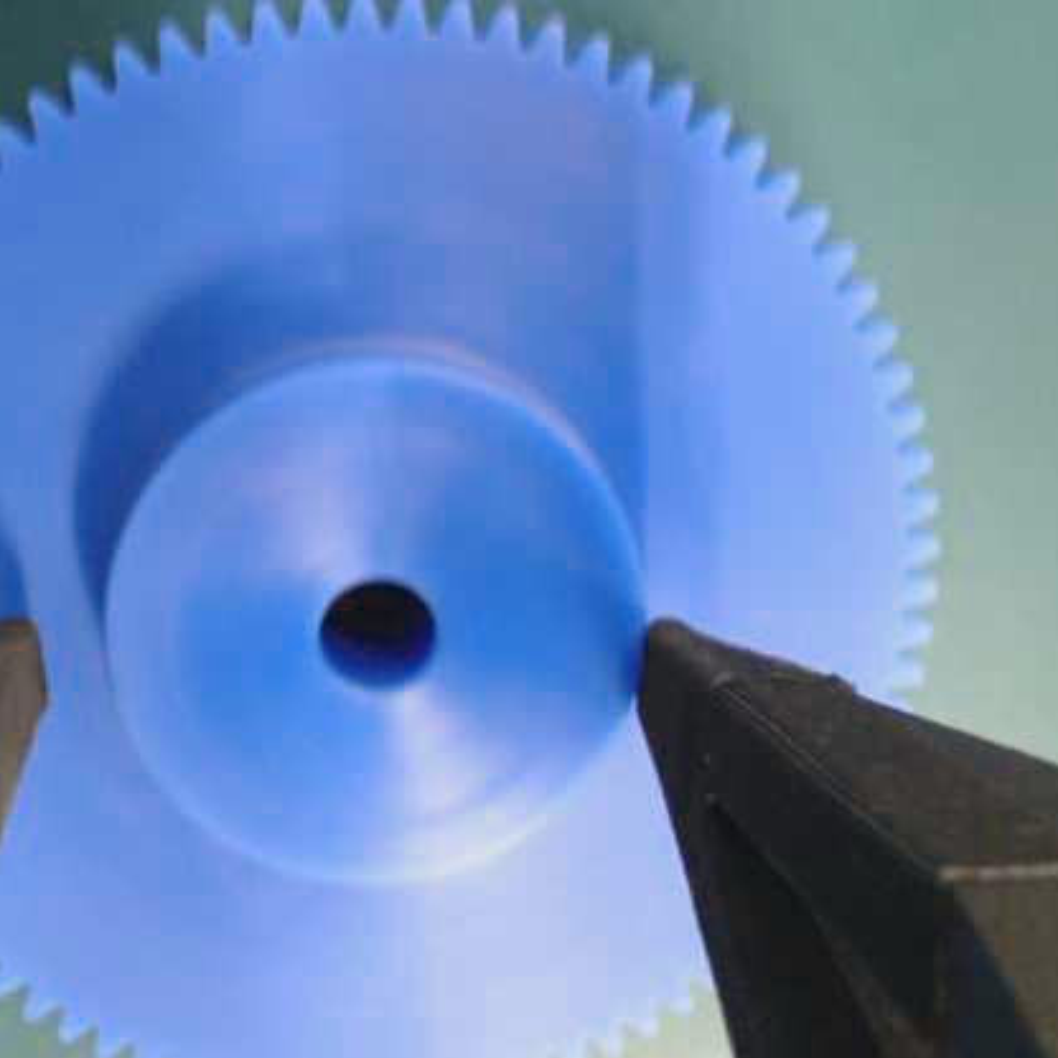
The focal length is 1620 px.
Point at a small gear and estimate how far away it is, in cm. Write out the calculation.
Pixel: (354, 588)
Edges: (26, 985), (669, 88)
Apparent span = √((669 - 26)² + (985 - 88)²) = 1104 px
Physical span ≈ 12.3 cm
Distance = focal length · physical span / apparent span = 1620 · 12.3 / 1104 = 18.0 cm
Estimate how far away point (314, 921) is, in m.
0.187
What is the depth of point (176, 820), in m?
0.182
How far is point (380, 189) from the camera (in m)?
0.164
